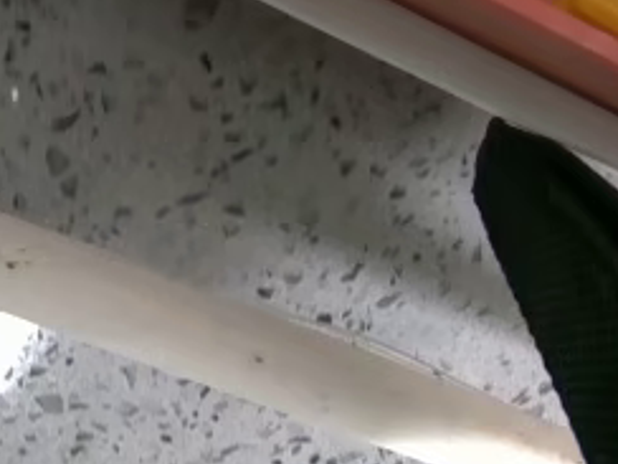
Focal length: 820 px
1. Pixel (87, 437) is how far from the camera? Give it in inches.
Roughly 6.1 in from the viewpoint.
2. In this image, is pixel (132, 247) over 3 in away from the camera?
yes
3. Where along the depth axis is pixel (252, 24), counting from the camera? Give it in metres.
Looks like 0.138 m.
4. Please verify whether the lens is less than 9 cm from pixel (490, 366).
no
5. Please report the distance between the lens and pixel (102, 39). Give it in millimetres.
It's roughly 130 mm from the lens.
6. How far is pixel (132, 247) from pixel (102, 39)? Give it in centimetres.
Straight line: 3.8 cm.
